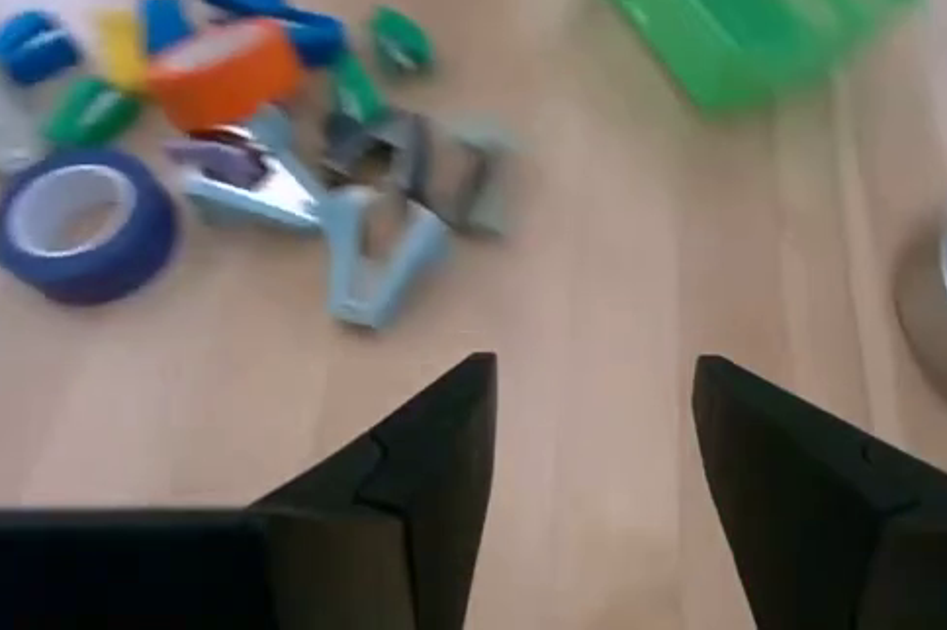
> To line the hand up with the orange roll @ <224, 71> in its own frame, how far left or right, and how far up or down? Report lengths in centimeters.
14.1 centimeters to the left, 4.5 centimeters up
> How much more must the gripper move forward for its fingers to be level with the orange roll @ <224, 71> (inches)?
Roughly 6.9 inches
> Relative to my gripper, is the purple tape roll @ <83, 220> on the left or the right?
Left
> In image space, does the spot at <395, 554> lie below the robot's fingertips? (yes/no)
Yes
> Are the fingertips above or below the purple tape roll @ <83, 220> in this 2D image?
Below
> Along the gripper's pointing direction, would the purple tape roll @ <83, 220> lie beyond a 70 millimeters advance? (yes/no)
Yes
